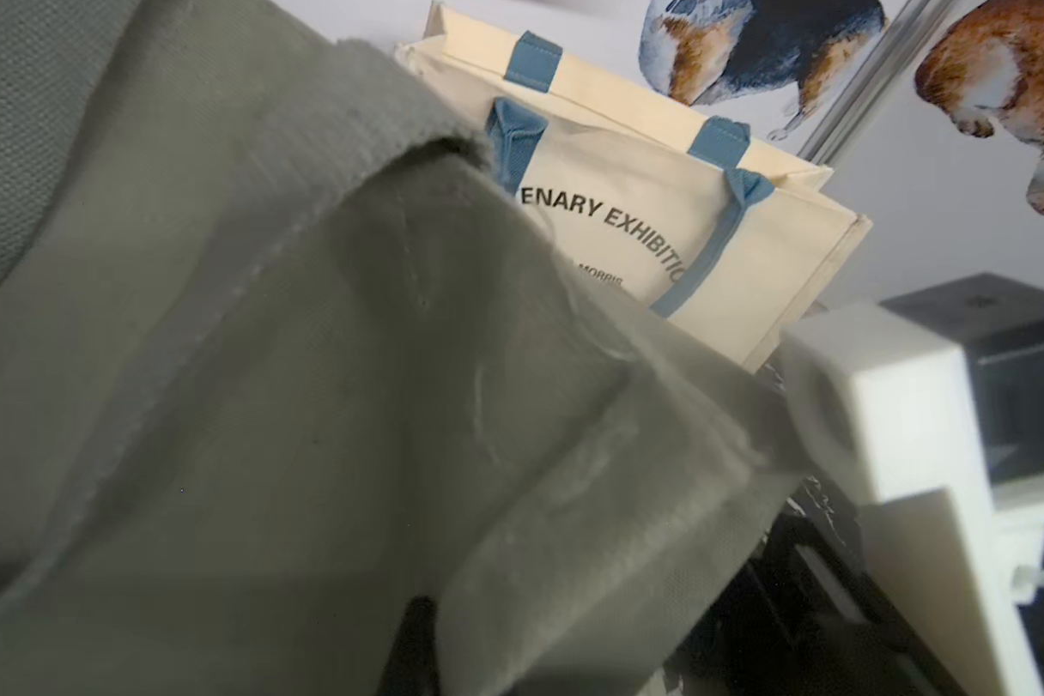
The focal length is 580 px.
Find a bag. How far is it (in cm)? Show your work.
Position in the image: (701, 220)
Edges: (411, 44), (822, 289)
Span in pixels = √((822 − 411)² + (289 − 44)²) = 478 px
Real span ≈ 33.2 cm
Depth = focal length × real span / span in pixels = 580 × 33.2 / 478 = 40.3 cm
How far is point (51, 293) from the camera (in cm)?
12.6
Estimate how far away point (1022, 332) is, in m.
0.099
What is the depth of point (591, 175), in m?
0.398
